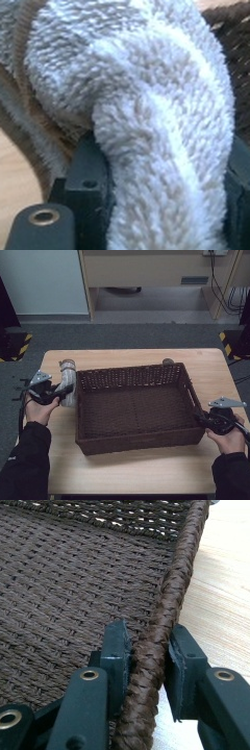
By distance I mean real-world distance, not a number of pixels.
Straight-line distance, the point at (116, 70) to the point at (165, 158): 0.02 meters.
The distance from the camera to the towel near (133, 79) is 0.08 meters.
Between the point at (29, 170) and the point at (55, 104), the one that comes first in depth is the point at (55, 104).
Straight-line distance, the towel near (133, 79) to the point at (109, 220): 0.03 meters.
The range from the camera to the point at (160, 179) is 0.08 meters.
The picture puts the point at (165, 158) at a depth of 0.08 meters.
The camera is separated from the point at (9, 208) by 0.23 meters.
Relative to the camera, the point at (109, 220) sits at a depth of 0.08 meters.
